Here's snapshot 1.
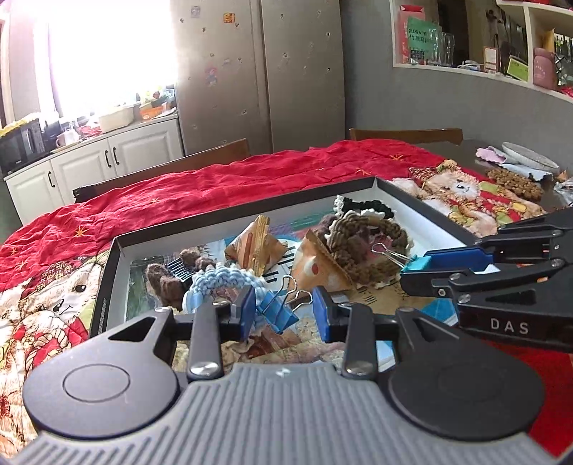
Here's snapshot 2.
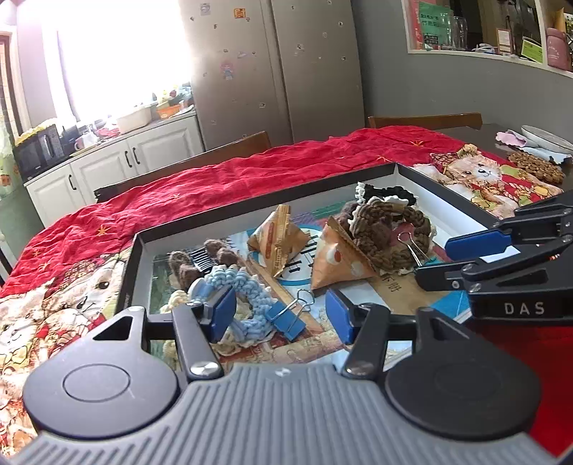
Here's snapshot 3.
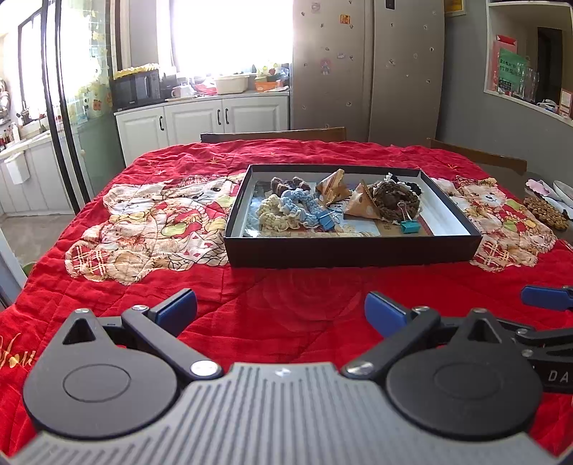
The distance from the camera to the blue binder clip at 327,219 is 14 in.
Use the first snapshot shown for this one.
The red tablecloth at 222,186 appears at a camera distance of 16 in.
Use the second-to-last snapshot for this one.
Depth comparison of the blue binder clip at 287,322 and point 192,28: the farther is point 192,28.
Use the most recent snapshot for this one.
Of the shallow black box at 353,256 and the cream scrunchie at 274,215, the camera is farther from the cream scrunchie.
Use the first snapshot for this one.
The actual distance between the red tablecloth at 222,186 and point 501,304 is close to 15 in.
